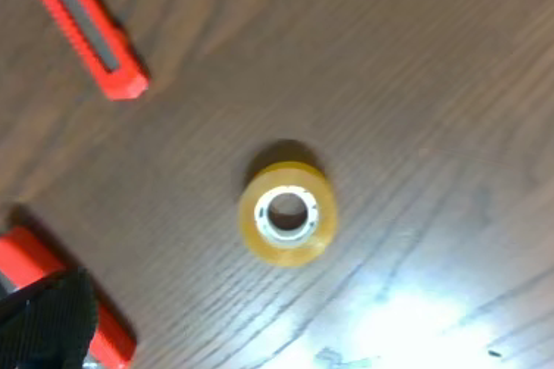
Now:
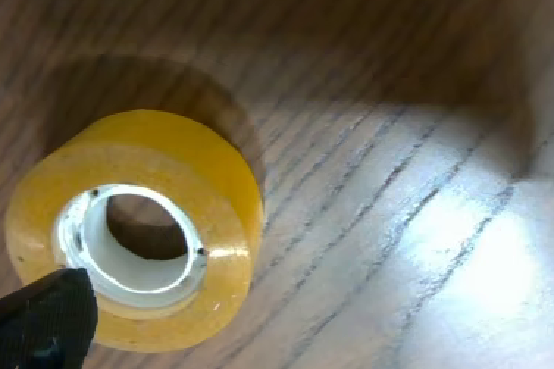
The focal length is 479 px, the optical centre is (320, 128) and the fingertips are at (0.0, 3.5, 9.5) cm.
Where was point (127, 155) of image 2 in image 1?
[283, 172]
